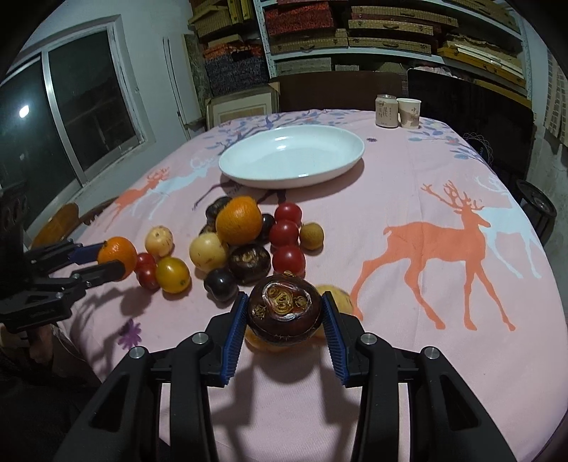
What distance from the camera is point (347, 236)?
0.229 metres

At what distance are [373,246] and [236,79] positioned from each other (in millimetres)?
1809

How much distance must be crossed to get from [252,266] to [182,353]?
0.132m

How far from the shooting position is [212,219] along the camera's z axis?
0.276 m

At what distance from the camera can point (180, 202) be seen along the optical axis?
35.0 centimetres

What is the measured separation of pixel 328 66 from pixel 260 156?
48.88 inches

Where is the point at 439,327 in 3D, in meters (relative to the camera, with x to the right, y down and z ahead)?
(0.126, 0.070, 0.137)

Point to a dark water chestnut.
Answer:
(284, 315)

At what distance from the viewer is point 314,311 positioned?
110 mm

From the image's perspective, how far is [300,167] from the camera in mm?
353

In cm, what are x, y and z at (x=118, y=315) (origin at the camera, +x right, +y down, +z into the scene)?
(-19.0, 8.2, 18.5)

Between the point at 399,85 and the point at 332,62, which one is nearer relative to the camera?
the point at 399,85

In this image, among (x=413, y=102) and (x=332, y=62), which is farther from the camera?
(x=332, y=62)

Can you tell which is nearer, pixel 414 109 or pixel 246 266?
pixel 246 266

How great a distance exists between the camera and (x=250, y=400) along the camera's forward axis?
12.4 cm

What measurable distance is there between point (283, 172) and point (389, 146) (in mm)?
246

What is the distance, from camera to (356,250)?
214mm

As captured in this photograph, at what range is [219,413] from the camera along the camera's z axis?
11.6cm
